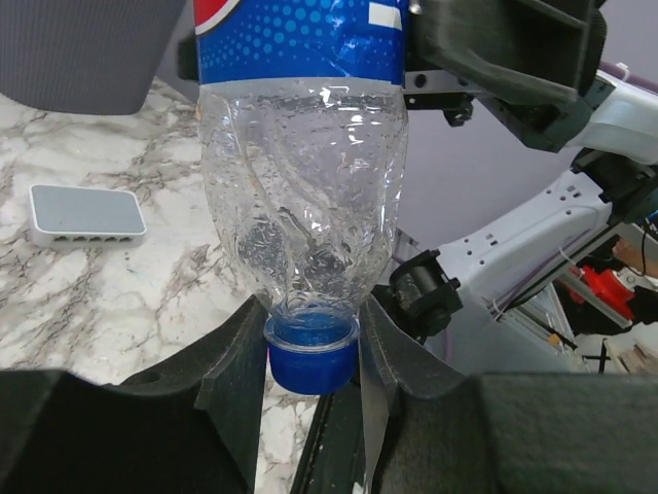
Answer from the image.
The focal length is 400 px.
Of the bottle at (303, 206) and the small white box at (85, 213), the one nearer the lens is the bottle.
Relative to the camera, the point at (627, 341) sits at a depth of 217.7 centimetres.
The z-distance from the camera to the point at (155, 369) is 8.1 centimetres.
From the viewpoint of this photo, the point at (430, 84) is 17.8 centimetres away.
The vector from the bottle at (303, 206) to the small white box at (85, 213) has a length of 41.1 centimetres.
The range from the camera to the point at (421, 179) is 76.3 centimetres.
